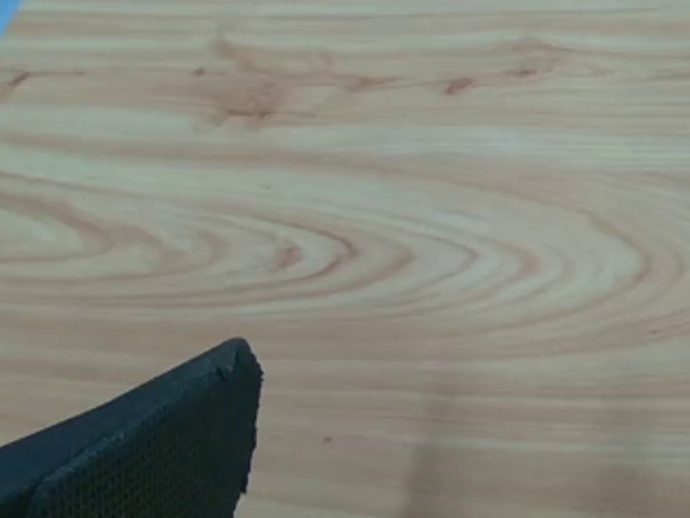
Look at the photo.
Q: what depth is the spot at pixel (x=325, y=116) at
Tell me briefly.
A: It's roughly 30.0cm from the lens.
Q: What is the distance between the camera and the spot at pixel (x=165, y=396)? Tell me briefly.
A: Somewhere near 12.5cm.
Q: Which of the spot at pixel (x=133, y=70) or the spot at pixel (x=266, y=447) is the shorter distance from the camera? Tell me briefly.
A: The spot at pixel (x=266, y=447), by the look of it.
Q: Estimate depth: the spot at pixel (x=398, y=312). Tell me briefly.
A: The spot at pixel (x=398, y=312) sits about 25.5cm away.
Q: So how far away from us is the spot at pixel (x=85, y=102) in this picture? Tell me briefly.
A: 33.2cm or so.
